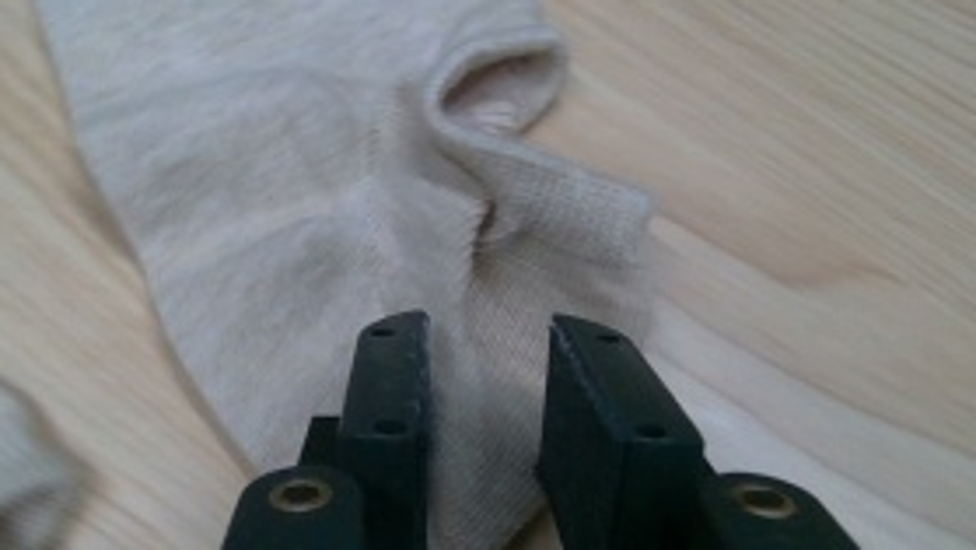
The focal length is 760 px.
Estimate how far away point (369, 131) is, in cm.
12.2
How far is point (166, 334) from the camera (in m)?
0.116
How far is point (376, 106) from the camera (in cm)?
12.4
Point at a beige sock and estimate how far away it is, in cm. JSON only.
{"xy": [309, 78], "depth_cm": 12.7}
